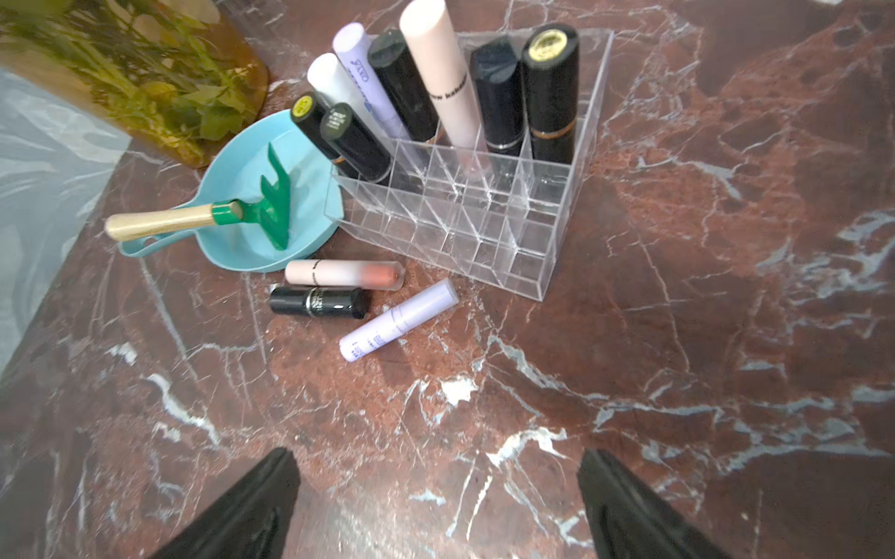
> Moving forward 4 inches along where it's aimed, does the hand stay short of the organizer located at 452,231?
yes
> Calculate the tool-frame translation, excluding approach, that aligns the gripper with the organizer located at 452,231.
right: 0.3 inches and up: 0.9 inches
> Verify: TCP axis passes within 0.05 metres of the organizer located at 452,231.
yes
